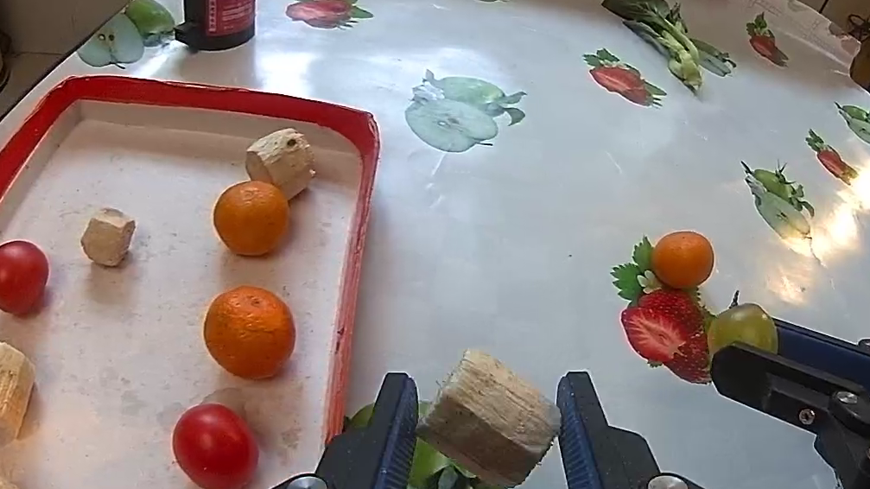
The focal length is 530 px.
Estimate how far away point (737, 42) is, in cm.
62.9
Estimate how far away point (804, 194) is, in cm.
41.0
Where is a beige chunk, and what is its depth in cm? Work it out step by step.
Position in the image: (490, 418)
Edge pixels: (441, 388), (543, 454)
Apparent span = sqrt((543 - 441)**2 + (454 - 388)**2) = 121 px
Actual span ~ 2.7 cm
Distance from the camera = focal length * actual span / apparent span = 530 * 2.7 / 121 = 11.8 cm
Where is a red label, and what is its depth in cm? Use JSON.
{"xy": [225, 9], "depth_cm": 31.9}
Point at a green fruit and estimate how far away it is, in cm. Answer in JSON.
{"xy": [749, 325], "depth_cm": 16.6}
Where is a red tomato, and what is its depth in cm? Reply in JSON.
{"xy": [211, 441], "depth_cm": 14.8}
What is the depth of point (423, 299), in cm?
24.5
